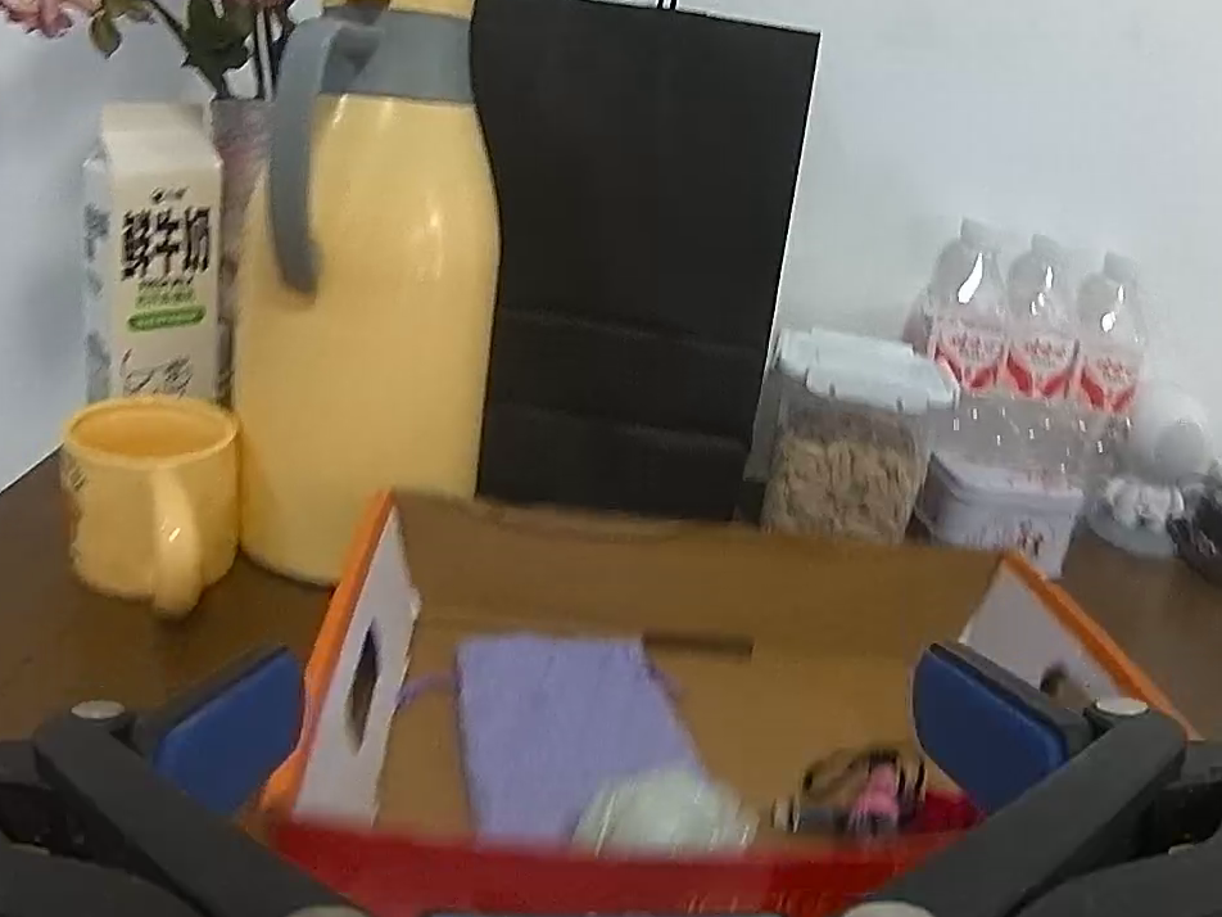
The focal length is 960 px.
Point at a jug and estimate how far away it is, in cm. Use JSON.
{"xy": [363, 302], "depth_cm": 44.8}
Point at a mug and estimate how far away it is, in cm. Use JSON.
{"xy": [150, 469], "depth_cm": 41.6}
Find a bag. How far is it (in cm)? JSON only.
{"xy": [642, 139], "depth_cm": 57.1}
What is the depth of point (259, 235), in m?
0.449
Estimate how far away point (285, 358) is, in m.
0.456
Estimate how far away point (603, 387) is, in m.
0.613
